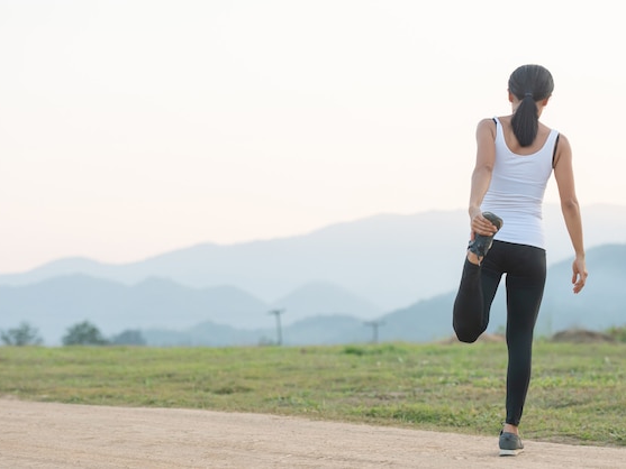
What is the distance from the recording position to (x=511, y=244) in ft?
20.6

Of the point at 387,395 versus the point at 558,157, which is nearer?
the point at 558,157

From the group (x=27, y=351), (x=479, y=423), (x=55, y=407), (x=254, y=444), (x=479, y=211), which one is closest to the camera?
(x=479, y=211)

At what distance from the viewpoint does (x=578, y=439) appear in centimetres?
771

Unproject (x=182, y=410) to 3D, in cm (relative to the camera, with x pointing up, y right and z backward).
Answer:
(-166, -123, -1009)

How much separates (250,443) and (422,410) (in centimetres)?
242

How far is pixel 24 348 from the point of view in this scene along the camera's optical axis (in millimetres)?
25241

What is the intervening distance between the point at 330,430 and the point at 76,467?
232 centimetres

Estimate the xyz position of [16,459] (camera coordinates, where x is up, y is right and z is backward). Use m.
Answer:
(-1.43, -1.88, -6.78)

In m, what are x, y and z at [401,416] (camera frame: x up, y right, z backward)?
(-1.57, 0.77, -9.25)

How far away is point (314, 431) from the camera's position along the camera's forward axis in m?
8.05

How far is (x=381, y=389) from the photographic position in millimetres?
11925

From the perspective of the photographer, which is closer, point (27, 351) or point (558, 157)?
point (558, 157)

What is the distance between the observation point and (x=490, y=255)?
6.33 metres

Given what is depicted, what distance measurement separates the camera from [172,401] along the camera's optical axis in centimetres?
1119

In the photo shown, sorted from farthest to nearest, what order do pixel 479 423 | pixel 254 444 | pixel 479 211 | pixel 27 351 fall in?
pixel 27 351 → pixel 479 423 → pixel 254 444 → pixel 479 211

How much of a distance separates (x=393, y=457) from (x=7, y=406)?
5560 millimetres

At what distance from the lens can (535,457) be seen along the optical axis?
6.50m

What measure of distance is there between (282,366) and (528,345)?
30.9ft

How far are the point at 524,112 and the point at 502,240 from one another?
77 centimetres

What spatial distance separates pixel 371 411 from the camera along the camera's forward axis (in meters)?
9.55

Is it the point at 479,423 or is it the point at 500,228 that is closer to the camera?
the point at 500,228

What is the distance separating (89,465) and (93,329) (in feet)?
189
